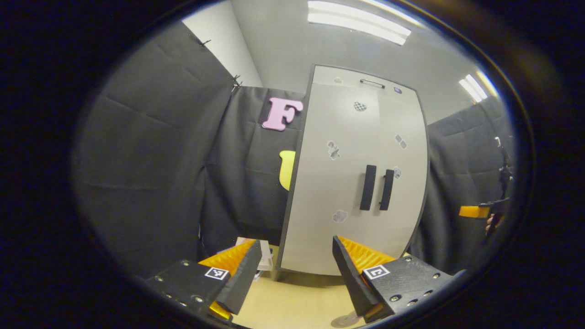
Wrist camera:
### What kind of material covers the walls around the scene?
Dark black curtains or fabric

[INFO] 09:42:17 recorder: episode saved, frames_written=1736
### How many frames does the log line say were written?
The log line says 1736 frames were written.

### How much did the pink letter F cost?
I can't tell its price from the photo.

### depth from camera for the tall pale cabinet at (347, 151)
[mm]
478mm

### point (279, 145) vs point (304, 216), which is further away
Point (279, 145)

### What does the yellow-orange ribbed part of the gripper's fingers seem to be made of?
It seems to be made of plastic or a flexible rubbery material.

